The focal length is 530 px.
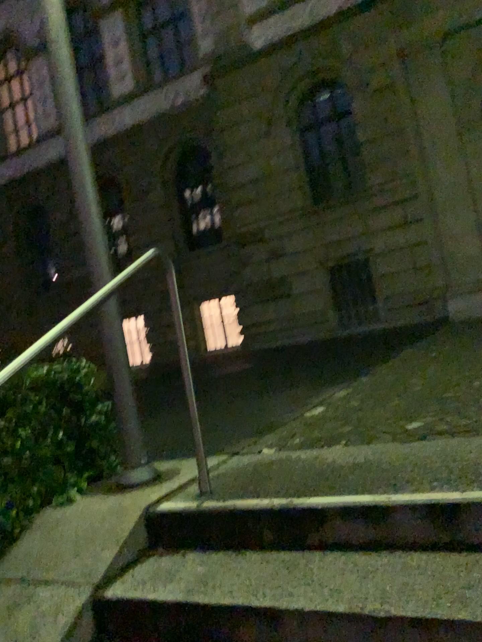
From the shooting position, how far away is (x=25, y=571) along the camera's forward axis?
6.36ft

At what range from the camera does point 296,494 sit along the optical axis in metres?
1.84

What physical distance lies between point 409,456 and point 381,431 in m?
0.47

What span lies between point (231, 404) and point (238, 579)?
8.44ft

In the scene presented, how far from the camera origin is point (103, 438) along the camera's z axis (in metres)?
2.75

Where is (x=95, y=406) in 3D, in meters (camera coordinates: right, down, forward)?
(-0.75, 0.48, 2.77)

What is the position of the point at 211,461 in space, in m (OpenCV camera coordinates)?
(-0.13, 0.66, 2.38)

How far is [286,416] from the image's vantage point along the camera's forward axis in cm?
331

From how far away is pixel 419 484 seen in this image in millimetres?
1699

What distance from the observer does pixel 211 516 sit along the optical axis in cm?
192

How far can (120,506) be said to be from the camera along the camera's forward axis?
208 centimetres

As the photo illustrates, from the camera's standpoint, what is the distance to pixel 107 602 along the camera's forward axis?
5.68ft

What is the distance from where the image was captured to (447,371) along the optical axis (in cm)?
359

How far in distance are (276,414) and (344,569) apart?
6.28 ft

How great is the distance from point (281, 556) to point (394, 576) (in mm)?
376

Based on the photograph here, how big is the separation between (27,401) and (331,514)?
4.90ft

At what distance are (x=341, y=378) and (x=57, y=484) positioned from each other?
2676mm

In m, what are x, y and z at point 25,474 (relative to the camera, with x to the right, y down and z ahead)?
(-0.93, 0.70, 2.32)
